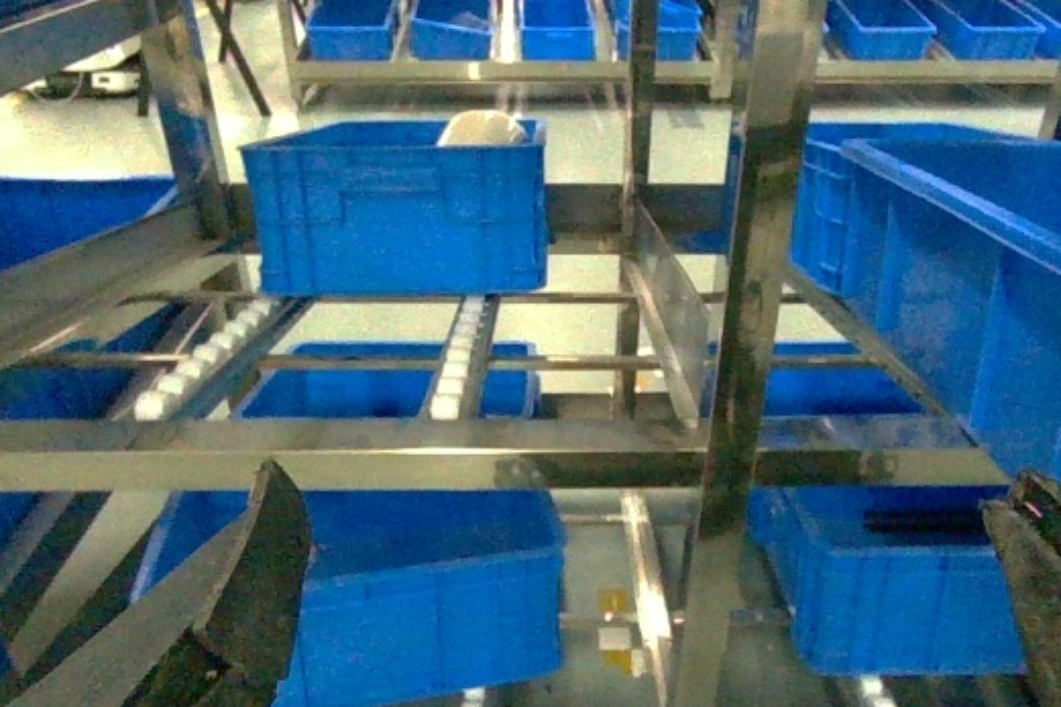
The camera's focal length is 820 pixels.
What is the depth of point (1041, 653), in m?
0.099
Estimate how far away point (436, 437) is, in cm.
62.7
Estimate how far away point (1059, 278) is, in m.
0.481
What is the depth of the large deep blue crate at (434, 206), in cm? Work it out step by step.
Physical size ≈ 30.6 cm
Opposite edges: (254, 211), (543, 204)
Size in the image = √((543 - 254)² + (211 - 204)²) = 289 px
Depth = focal length × physical size / size in the image = 820 × 30.6 / 289 = 86.8 cm
